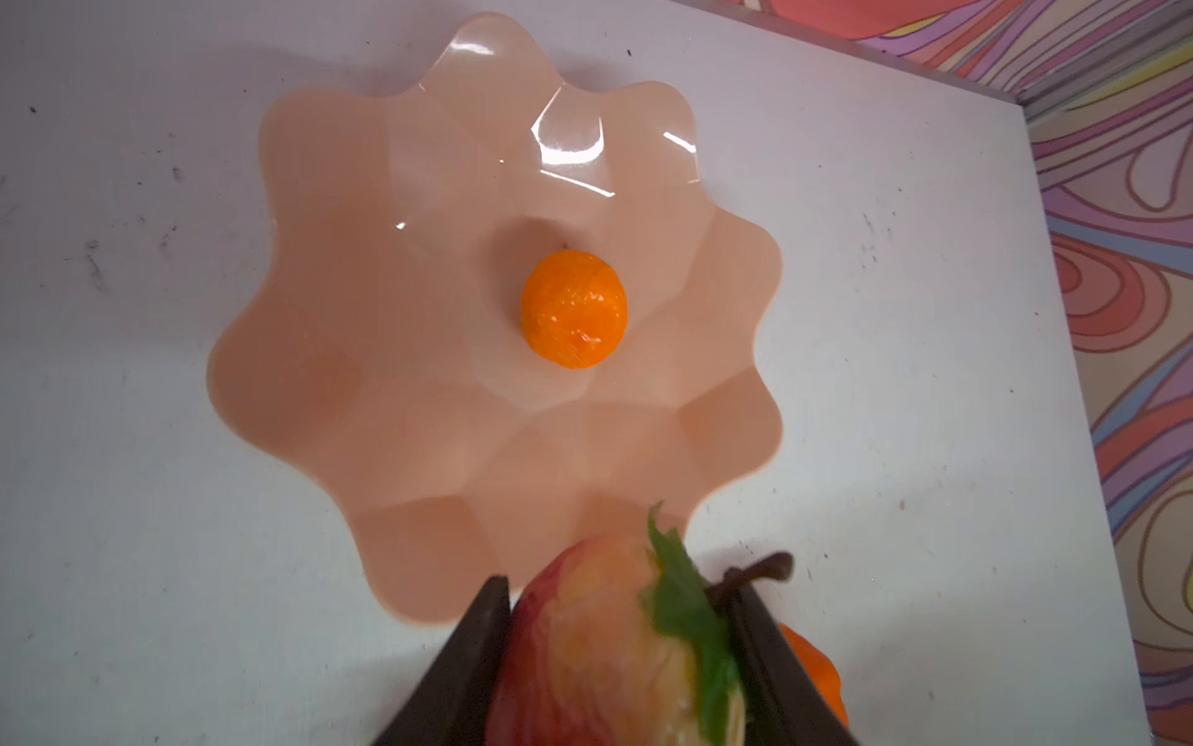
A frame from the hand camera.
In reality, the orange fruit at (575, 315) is 0.054 m wide.
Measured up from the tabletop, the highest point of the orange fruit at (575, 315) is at 0.054 m.
